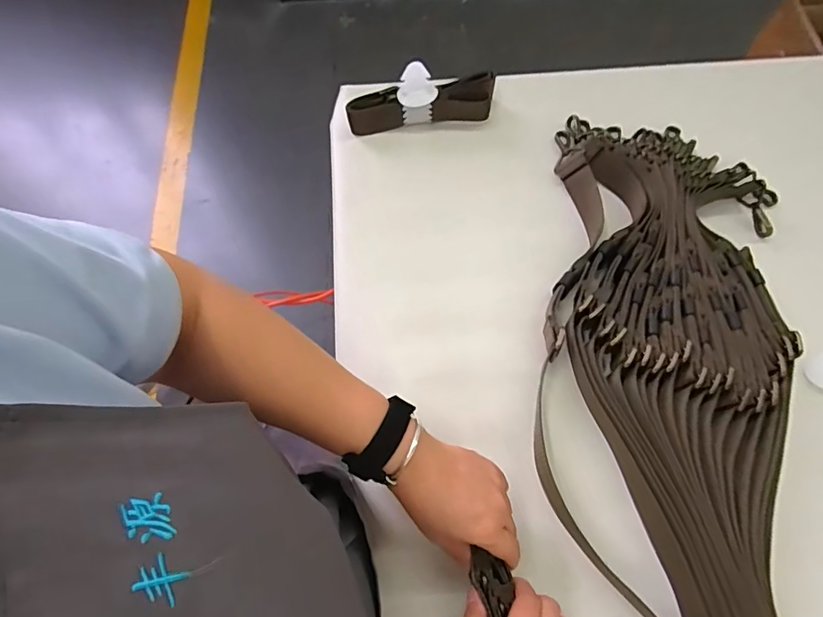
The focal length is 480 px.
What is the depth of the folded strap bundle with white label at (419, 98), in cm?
63.3
